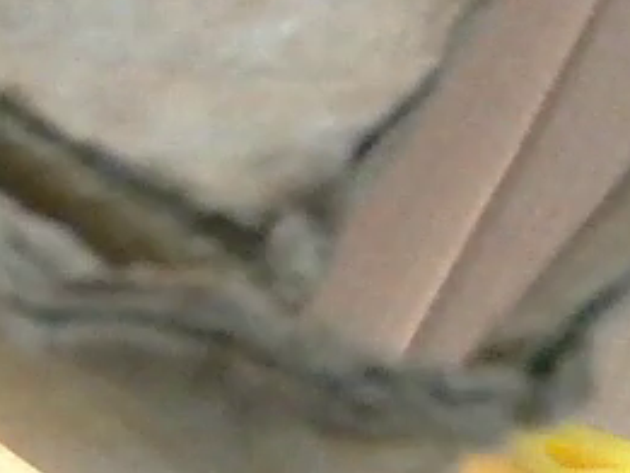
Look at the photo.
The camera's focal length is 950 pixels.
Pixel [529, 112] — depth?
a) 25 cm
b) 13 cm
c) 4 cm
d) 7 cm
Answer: a
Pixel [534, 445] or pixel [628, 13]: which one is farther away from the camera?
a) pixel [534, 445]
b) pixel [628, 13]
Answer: b
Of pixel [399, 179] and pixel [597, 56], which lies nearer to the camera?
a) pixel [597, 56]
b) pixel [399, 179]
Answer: b
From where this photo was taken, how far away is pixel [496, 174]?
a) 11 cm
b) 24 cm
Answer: b
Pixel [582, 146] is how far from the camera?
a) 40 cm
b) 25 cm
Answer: b
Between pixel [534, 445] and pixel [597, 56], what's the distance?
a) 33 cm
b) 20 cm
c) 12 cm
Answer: b
